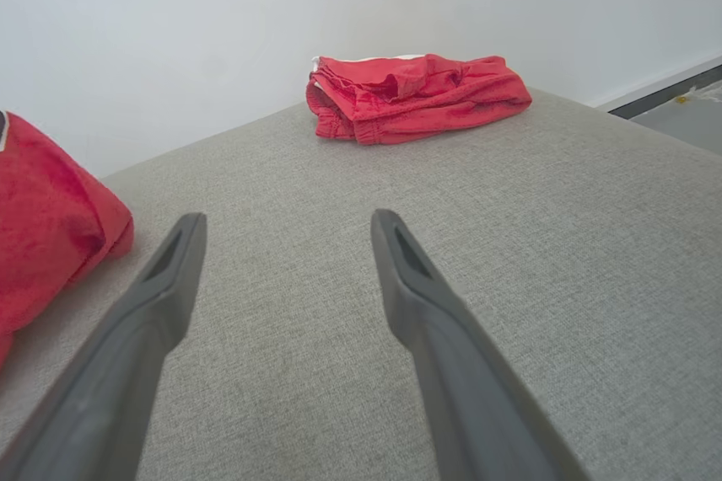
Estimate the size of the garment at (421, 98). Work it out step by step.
Physical span ~ 18.9 cm
Edges: (307, 101), (530, 96)
Span in the image = sqrt((530 - 307)**2 + (101 - 96)**2) = 223 px
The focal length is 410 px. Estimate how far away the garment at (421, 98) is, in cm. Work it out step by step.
Depth = focal length * physical span / span in the image = 410 * 18.9 / 223 = 34.7 cm
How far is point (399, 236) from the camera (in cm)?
10.0
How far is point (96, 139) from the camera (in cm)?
61.2
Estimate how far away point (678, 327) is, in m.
0.171
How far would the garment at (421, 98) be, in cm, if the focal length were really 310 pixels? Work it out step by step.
Depth = focal length * physical span / span in the image = 310 * 18.9 / 223 = 26.3 cm
